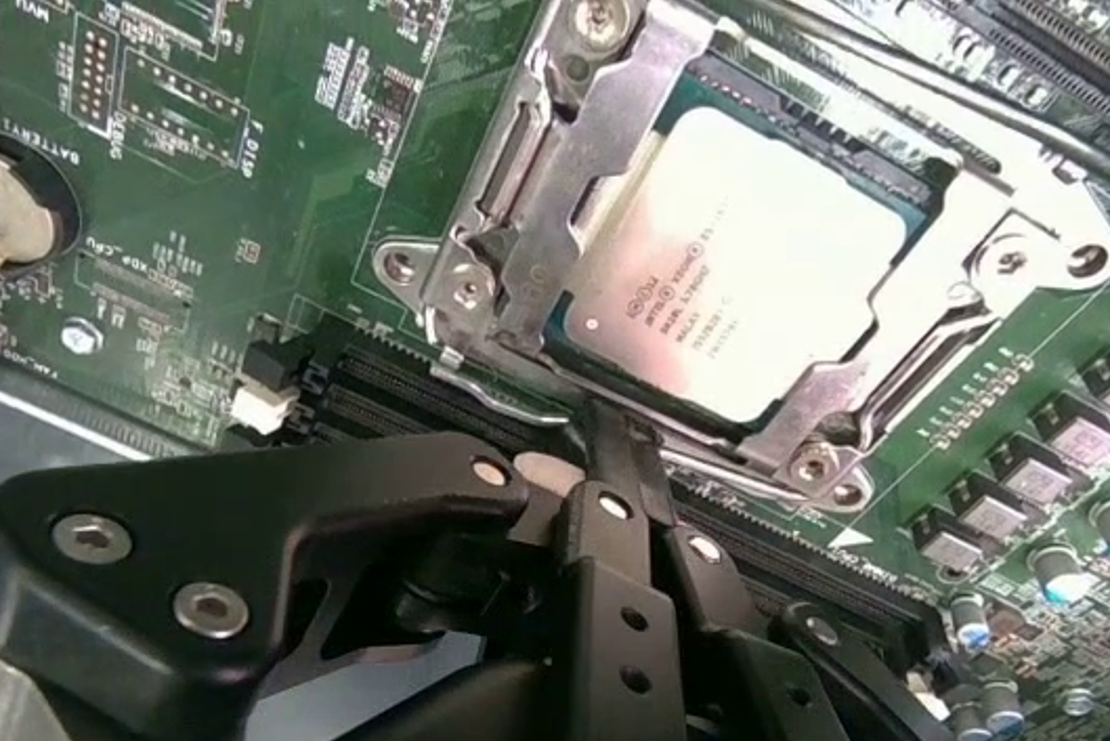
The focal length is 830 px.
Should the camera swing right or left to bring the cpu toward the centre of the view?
right
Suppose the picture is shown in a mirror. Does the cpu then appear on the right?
no
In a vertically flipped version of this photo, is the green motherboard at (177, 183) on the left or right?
left
